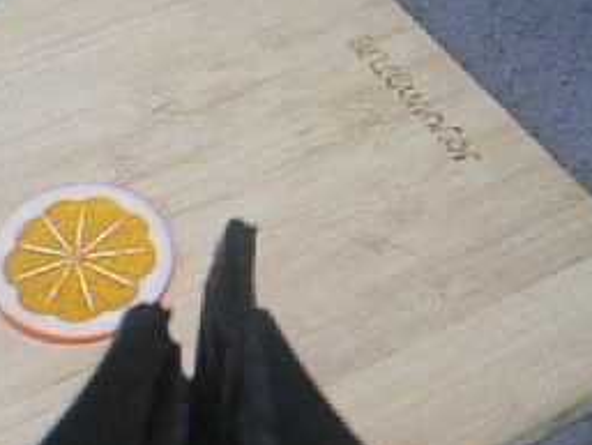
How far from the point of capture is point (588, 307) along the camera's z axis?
1.140 ft

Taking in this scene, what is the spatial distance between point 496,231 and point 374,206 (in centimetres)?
3.9

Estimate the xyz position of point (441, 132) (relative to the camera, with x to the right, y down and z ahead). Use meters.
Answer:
(0.049, -0.031, 0.390)

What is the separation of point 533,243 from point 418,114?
63 millimetres

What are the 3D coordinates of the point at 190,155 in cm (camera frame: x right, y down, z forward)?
(-3.6, -2.2, 37.9)

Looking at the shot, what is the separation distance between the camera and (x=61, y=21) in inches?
16.42

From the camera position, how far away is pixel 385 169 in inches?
14.91

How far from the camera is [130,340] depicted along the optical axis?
11.4cm

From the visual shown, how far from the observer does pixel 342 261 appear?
35.4 cm

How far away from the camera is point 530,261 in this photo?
35.7 centimetres

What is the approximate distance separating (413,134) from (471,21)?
0.265ft

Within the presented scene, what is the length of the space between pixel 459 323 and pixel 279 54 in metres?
0.127

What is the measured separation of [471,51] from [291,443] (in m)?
0.359

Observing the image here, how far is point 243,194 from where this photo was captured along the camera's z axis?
36.9cm

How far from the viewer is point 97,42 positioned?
411 mm

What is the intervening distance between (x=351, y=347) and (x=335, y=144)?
80 millimetres

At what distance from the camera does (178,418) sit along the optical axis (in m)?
0.111

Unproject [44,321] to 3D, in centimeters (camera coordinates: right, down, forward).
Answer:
(-7.3, 2.9, 32.9)
